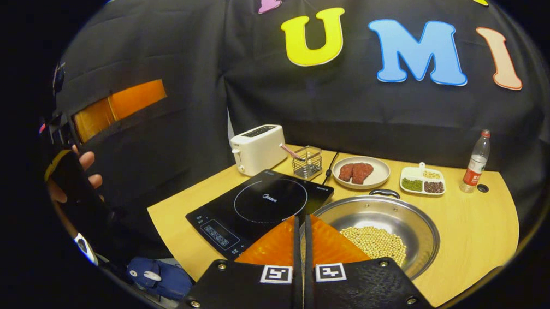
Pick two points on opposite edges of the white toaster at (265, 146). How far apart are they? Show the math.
True span ≈ 21.5 cm
Edge pixels: (234, 159), (284, 139)
Span in pixels = √((284 - 234)² + (159 - 139)²) = 54 px
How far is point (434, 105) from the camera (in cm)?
47.4
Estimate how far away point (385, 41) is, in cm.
48.7
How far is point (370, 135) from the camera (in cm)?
67.0
